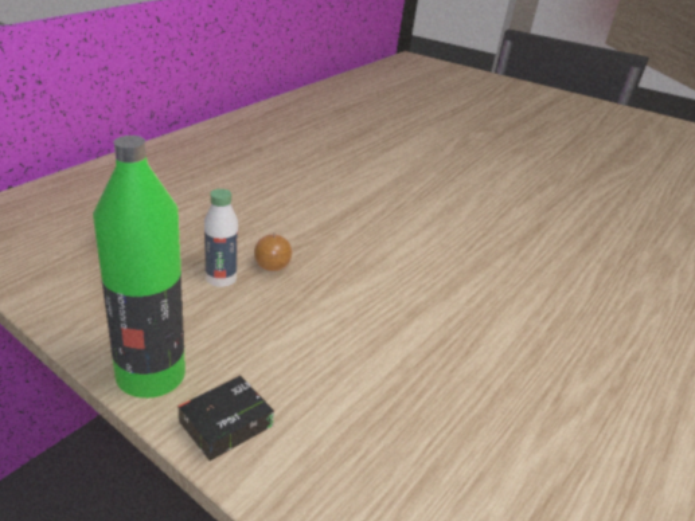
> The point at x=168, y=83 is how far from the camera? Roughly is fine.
about 1347 mm
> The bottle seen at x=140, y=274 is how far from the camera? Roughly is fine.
about 607 mm
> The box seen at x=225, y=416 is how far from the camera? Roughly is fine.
about 665 mm
